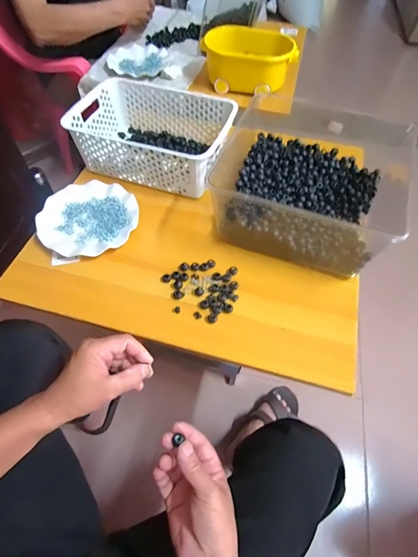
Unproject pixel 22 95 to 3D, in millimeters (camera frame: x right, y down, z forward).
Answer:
(-709, -696, 1245)

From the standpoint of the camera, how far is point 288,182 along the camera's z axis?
64.7 cm

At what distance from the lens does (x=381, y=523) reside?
99.0 cm

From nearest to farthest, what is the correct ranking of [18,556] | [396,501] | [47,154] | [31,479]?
[18,556]
[31,479]
[396,501]
[47,154]

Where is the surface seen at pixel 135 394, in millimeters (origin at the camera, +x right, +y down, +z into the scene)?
(-201, 319, 897)

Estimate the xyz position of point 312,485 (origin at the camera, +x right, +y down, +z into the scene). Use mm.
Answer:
(129, 258, 406)

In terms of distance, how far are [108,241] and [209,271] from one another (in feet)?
0.626

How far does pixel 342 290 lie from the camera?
1.807 ft

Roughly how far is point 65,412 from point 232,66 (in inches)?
34.94

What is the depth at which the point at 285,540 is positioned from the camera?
1.287 ft

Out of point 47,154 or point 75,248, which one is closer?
point 75,248

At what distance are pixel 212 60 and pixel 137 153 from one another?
447mm

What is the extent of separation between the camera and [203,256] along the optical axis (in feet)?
1.983

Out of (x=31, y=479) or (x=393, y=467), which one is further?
(x=393, y=467)

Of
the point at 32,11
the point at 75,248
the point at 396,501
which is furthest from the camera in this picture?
the point at 396,501

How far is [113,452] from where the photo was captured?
32.95 inches

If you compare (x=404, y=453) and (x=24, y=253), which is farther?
(x=404, y=453)

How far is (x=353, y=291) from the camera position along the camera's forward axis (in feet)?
1.795

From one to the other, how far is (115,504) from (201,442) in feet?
1.642

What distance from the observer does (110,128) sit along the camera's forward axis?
752 mm

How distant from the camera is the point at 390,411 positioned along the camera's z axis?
3.590ft

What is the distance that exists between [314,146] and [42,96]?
114.7cm

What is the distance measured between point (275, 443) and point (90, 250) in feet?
1.404
